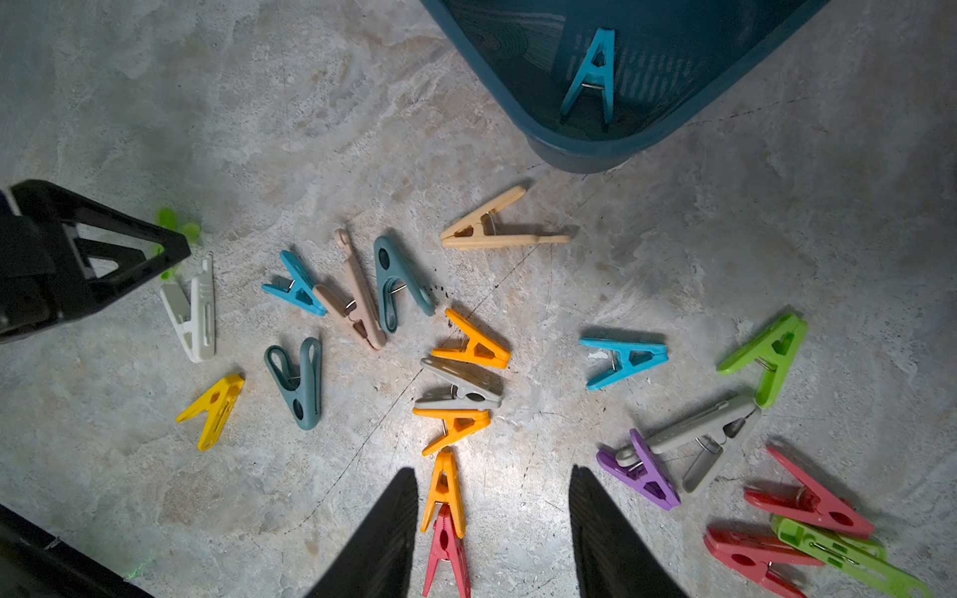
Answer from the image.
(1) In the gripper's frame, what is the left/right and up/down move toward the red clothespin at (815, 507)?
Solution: 6.9 inches to the right; 3.3 inches down
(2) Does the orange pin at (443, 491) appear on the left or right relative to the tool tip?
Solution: left
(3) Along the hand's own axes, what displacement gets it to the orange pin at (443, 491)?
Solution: 1.0 inches to the left; 4.4 inches down; 3.1 inches forward
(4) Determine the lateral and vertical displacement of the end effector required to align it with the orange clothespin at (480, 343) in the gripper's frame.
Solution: 0.1 inches to the left; 1.1 inches down
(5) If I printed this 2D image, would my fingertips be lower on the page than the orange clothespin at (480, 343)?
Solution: yes
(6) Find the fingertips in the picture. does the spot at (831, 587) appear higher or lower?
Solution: lower
